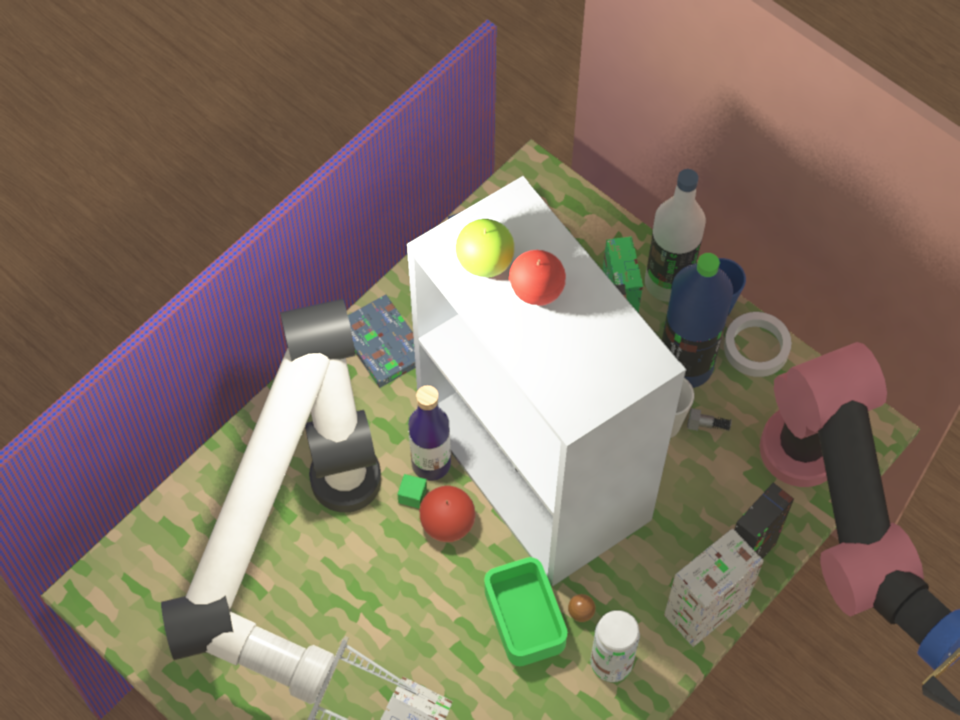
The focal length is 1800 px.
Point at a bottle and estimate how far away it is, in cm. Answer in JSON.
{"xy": [697, 317], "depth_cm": 258.2}
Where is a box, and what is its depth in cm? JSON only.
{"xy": [712, 587], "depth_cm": 245.4}
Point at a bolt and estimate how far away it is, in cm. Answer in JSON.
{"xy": [706, 421], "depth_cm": 273.1}
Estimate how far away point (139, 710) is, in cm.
339.7
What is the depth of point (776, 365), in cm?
277.5
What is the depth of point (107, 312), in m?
3.793
